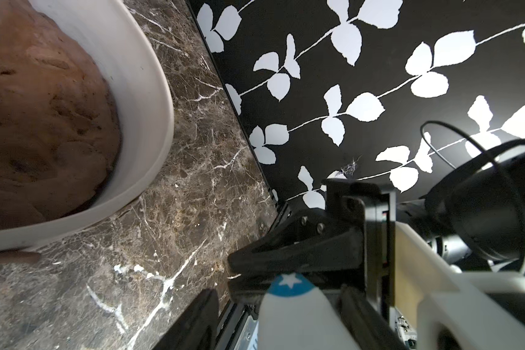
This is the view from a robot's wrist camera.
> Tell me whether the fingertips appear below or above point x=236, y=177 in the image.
Below.
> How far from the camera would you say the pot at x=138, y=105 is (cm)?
19.7 centimeters.
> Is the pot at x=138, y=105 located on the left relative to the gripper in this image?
Yes.
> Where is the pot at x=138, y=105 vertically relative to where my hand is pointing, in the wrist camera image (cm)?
Up 5.8 centimeters.
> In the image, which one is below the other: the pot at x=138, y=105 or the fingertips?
The fingertips.
